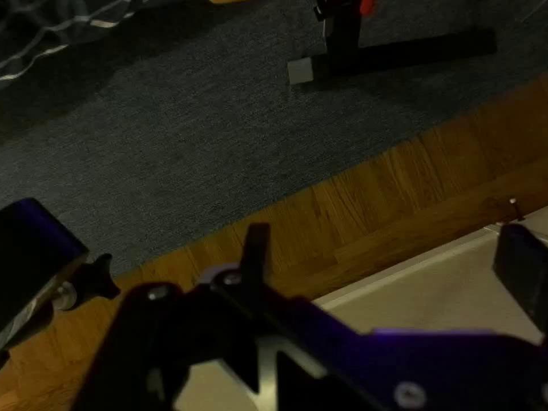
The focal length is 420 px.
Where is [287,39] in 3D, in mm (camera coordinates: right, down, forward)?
(50, -575, 1453)

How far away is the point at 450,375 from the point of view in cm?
8.1

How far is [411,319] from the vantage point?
997 mm

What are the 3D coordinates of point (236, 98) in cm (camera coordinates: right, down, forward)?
(-13.2, -37.9, 150.0)

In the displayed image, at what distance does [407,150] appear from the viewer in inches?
55.80

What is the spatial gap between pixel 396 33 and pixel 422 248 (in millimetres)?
741

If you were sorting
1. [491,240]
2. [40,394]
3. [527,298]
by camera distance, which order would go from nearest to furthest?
[527,298] → [491,240] → [40,394]

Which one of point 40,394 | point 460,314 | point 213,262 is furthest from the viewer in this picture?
point 40,394

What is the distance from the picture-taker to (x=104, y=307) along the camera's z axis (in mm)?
1651

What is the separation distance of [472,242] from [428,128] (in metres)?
0.409

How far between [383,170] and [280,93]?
1.480 ft

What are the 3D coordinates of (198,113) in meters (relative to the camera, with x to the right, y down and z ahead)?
(-0.266, -0.328, 1.525)

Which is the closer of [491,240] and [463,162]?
[491,240]

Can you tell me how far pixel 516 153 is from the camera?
1.357 m

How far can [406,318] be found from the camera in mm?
1012

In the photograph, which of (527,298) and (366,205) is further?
(366,205)

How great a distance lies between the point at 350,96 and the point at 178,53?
629mm

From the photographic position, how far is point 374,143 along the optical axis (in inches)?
56.44

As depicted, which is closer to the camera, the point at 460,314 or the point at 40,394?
the point at 460,314

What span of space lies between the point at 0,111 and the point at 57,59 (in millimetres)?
297

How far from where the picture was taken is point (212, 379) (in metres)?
1.252

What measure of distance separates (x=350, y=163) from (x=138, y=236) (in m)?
0.828

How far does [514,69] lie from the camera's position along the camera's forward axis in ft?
4.391
